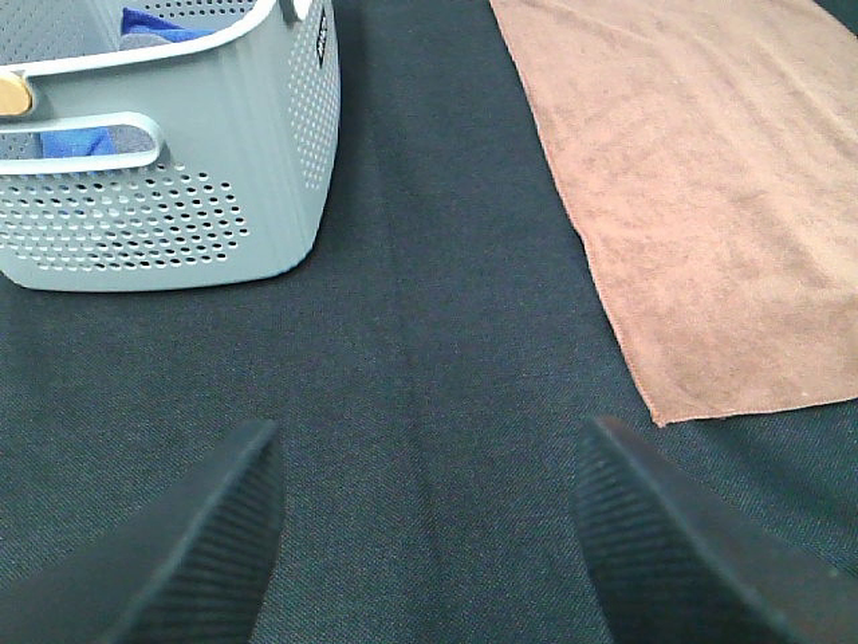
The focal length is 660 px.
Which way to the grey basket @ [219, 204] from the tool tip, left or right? Left
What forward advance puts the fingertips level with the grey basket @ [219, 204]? About 28.7 centimetres
